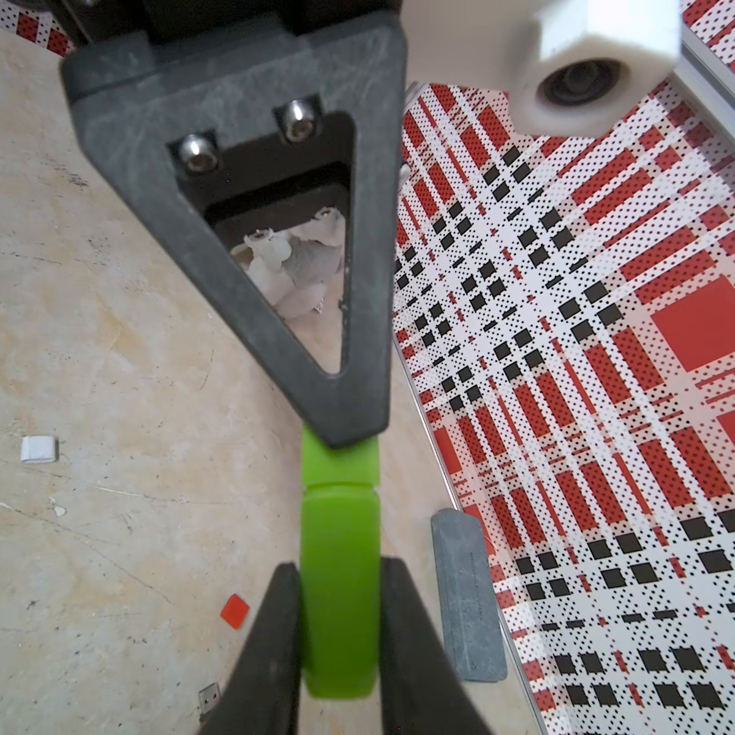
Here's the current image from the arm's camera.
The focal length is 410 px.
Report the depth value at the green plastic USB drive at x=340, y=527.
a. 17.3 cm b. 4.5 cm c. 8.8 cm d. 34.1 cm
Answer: c
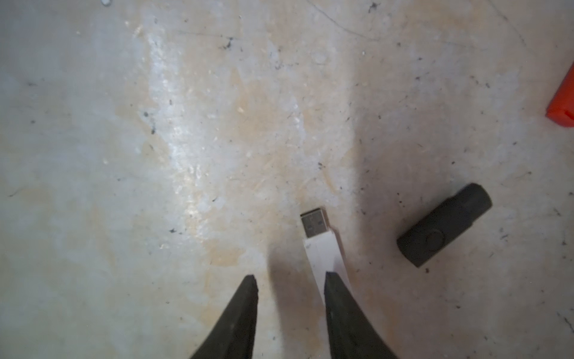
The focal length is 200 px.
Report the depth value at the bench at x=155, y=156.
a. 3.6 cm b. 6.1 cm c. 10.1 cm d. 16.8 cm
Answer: c
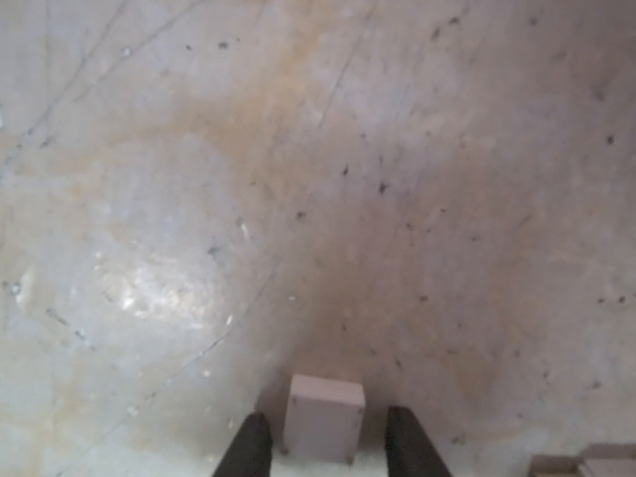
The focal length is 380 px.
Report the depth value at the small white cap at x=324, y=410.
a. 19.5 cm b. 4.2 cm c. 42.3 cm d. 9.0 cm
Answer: d
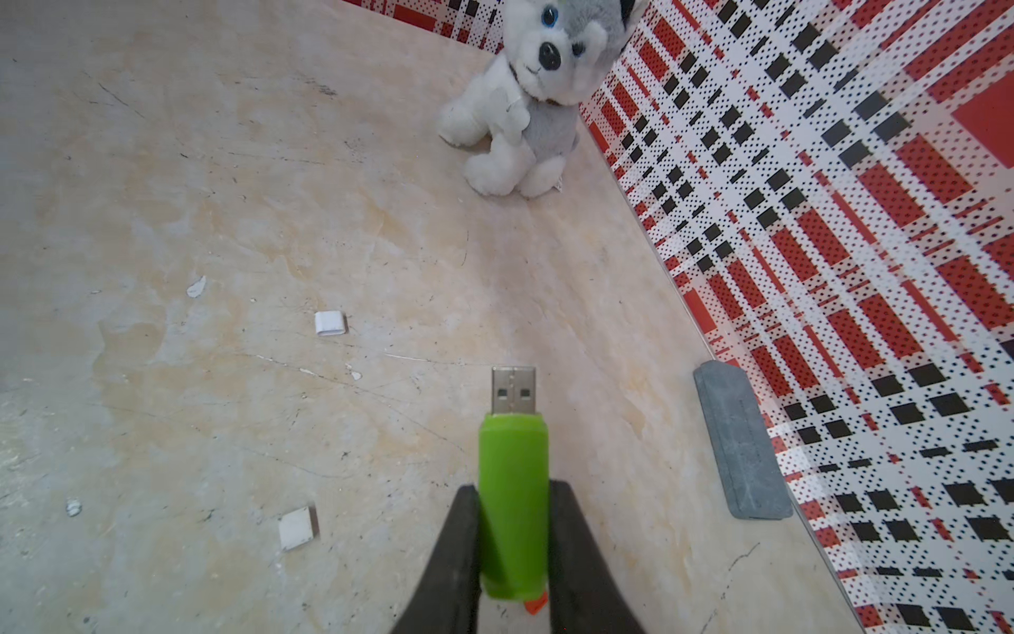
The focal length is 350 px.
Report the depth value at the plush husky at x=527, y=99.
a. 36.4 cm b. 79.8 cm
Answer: a
